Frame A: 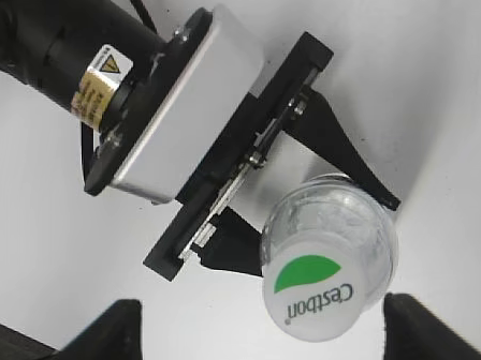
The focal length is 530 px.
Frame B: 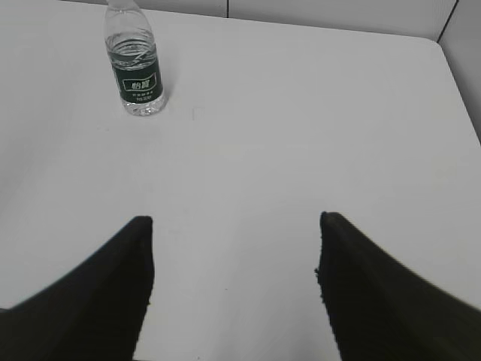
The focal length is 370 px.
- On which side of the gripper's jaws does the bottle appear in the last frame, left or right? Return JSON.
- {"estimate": "left"}
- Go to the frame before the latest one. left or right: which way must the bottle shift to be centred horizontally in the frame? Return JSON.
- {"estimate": "left"}
